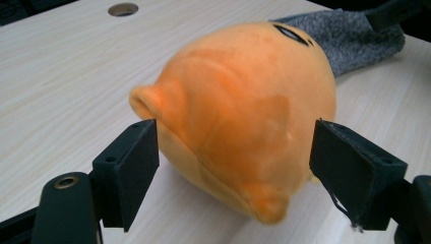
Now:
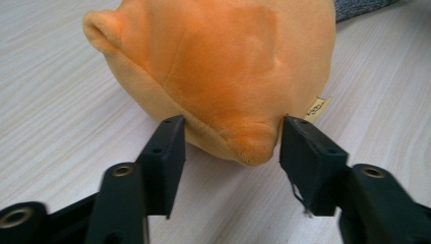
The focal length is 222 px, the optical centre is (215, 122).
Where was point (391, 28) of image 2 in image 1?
[384, 83]
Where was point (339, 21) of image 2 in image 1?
[337, 76]
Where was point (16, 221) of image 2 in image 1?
on the gripper
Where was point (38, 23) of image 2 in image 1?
[69, 68]
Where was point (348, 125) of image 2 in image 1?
hidden
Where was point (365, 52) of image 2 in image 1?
[362, 105]
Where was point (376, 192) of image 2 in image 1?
on the gripper
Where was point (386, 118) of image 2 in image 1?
hidden
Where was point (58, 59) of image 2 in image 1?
[87, 103]
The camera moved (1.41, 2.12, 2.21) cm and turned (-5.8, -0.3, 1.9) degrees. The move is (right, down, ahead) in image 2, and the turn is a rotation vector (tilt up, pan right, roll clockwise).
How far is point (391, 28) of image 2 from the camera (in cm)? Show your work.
Same point in image 1: (384, 83)
Lens distortion: small
Without the rotation = (384, 83) rotated by (5.8, 0.3, -1.9) degrees = (388, 53)
Parallax in y = 53 − 28 = 25 px
Pixels from centre = 53 − 122 = -69 px
Depth = (focal length × move down − pixels from centre × move ahead) / parallax = (222 × 2.12 − (-69) × 2.21) / 25 = (470.64 − (-152.49)) / 25 = 623.13 / 25 = 24.9 cm
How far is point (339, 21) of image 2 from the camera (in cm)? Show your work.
Same point in image 1: (337, 76)
Lens distortion: small
Without the rotation = (337, 76) rotated by (5.8, 0.3, -1.9) degrees = (340, 48)
Parallax in y = 48 − 21 = 27 px
Pixels from centre = 48 − 122 = -74 px
Depth = (focal length × move down − pixels from centre × move ahead) / parallax = (222 × 2.12 − (-74) × 2.21) / 27 = (470.64 − (-163.54)) / 27 = 634.18 / 27 = 23.5 cm
